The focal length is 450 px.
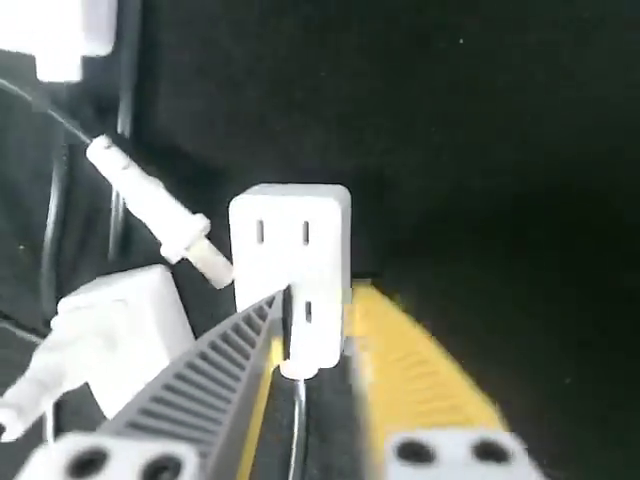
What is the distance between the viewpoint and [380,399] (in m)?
0.091

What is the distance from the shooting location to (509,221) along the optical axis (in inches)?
5.33

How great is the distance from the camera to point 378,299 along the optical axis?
0.132 metres

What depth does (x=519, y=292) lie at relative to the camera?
14.1 cm

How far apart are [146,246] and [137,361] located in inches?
1.64

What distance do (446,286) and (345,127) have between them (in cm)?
5.9

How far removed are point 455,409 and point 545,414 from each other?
87 millimetres

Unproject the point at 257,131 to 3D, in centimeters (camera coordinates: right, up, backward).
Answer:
(-1.6, 3.2, -14.0)

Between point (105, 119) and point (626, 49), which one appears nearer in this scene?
point (626, 49)

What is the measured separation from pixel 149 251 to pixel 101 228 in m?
0.019

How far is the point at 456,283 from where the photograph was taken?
0.143 meters

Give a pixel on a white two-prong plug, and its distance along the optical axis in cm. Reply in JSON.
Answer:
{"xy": [150, 205], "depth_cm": 14.2}

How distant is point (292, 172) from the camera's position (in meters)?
0.142

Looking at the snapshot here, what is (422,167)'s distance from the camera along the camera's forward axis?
13.5 cm

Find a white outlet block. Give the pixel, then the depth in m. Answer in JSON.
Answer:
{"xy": [290, 250], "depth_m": 0.138}

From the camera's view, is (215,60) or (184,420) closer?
(184,420)

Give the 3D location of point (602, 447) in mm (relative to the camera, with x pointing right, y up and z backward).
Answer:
(99, -72, -152)

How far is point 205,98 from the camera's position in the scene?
13.9cm

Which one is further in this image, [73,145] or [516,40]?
[73,145]
